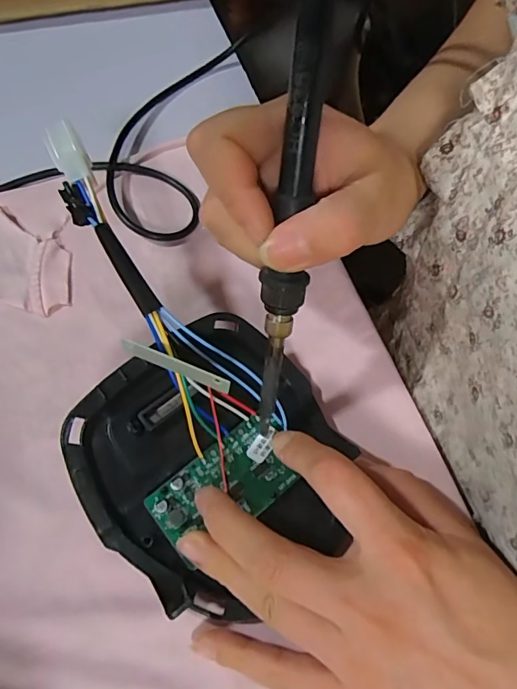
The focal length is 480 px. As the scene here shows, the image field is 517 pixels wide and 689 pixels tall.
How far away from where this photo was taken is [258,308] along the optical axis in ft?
0.951

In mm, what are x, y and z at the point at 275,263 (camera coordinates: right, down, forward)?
(7, -32, 188)

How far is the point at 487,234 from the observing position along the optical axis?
0.191 meters

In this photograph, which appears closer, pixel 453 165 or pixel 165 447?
pixel 453 165

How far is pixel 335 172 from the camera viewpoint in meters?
0.197

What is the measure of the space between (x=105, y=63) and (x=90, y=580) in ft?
1.328

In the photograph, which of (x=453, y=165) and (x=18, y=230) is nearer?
(x=453, y=165)

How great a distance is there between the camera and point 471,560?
190 millimetres

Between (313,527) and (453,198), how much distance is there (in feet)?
0.551

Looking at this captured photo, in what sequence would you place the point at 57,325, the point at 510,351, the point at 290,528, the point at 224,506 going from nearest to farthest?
the point at 510,351, the point at 224,506, the point at 290,528, the point at 57,325

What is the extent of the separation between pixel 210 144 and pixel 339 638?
0.193 meters

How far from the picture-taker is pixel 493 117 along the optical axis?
0.644 ft

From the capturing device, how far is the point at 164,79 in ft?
1.419

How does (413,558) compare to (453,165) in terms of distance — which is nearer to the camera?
(413,558)

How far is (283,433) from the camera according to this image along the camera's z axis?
0.799ft

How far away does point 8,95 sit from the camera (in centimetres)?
40.7

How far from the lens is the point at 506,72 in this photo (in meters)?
0.196

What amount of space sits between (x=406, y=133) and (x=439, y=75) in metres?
0.063

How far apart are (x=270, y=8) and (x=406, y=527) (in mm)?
952

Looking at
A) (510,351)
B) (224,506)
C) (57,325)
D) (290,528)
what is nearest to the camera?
(510,351)

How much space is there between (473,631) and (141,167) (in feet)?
1.043

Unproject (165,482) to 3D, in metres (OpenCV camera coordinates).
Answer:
(-0.047, 0.070, 0.242)

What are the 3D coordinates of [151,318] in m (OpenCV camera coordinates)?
(-0.050, -0.012, 0.222)
